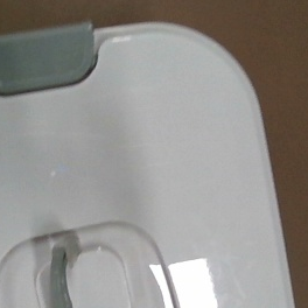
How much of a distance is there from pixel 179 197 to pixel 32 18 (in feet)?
0.75

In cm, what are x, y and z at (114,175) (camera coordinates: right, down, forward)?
(-2.1, 1.2, 24.1)

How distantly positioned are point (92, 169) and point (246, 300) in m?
0.11

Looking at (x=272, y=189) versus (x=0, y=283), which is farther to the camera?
(x=272, y=189)

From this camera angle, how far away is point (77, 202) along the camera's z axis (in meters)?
0.24

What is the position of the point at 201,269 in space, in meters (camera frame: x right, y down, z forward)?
(0.026, 0.064, 0.247)

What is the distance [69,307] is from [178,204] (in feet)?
0.26

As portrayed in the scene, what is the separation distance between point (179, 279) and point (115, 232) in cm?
4.4

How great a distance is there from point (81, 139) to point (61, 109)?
0.02 meters

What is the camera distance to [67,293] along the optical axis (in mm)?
235

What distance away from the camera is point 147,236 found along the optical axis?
0.24 m

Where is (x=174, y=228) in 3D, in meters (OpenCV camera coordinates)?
(0.011, 0.041, 0.245)

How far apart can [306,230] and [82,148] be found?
0.880ft

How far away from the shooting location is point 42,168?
235 mm

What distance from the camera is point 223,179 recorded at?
9.84 inches

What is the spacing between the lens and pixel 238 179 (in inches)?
9.89

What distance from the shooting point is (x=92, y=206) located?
0.24m

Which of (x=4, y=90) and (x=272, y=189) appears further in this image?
(x=272, y=189)

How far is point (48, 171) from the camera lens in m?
0.23

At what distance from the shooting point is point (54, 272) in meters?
0.23

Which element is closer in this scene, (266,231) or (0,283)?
(0,283)
